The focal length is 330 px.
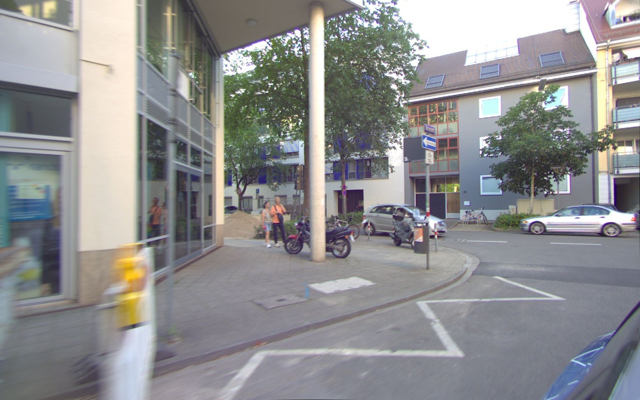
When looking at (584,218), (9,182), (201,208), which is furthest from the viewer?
(584,218)

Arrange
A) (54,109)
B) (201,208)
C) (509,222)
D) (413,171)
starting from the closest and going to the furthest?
(54,109)
(201,208)
(509,222)
(413,171)

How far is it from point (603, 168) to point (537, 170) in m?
5.20

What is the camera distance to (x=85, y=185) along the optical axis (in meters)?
4.98

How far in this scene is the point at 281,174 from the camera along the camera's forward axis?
35.7 metres

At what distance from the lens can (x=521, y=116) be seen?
19.8m

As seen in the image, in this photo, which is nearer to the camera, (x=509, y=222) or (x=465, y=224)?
(x=509, y=222)

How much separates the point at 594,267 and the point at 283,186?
29.6 metres

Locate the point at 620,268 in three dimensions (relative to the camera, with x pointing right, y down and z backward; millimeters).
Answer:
(6688, 1523, -7271)

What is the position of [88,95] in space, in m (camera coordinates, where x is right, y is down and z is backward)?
(-3.45, -1.47, -5.02)

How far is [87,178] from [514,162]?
2113cm

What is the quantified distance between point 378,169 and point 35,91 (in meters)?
27.2

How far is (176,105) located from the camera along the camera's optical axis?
403cm

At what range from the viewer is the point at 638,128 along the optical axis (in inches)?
874

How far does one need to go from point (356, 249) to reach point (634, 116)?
2357 cm

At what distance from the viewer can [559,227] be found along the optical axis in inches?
611

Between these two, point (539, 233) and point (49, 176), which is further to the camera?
point (539, 233)

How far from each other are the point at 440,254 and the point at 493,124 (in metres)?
19.5

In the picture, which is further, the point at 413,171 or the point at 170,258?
the point at 413,171

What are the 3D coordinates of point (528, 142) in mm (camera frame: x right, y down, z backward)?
(10871, -2658, -16886)

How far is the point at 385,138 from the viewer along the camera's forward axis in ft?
88.5

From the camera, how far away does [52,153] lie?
493 cm

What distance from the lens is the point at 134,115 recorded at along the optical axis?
5500mm
